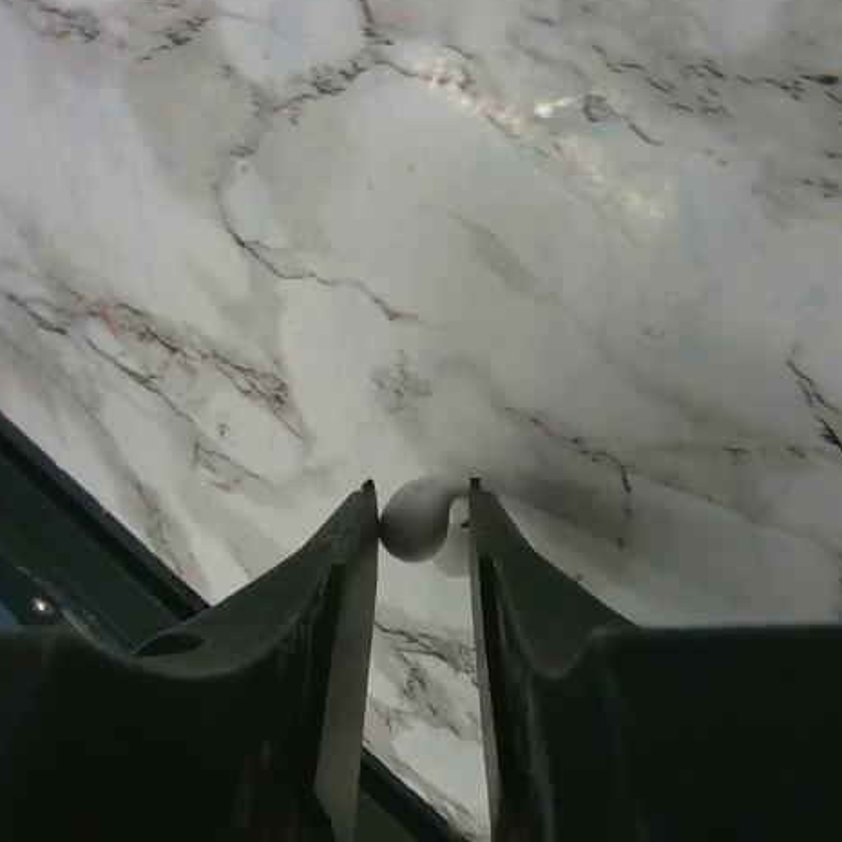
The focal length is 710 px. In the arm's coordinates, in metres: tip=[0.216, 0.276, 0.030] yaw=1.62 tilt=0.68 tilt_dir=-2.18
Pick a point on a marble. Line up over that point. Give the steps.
Marble: pixel (654, 252)
Going straight down, the gripper lands at: (436, 493)
Offset right in the picture ≈ 0.038 m
Offset up in the picture ≈ 0.054 m
Picture right, in the arm's axes = (cos(yaw), sin(yaw)) = (cos(1.62), sin(1.62)) = (-0.049, 0.999)
Picture up, in the arm's axes = (-sin(yaw), cos(yaw)) = (-0.999, -0.049)
Move = offset right × picture right + offset up × picture up = 0.038 × (-0.049, 0.999) + 0.054 × (-0.999, -0.049) = (-0.056, 0.035) m
New position = tip + move = (0.216, 0.276) + (-0.056, 0.035) = (0.160, 0.311) m
Distance to move = √((-0.056)² + 0.035²) = 0.066 m
Lined up before moving (within 0.02 m)? 0.066 ≥ 0.02, so no
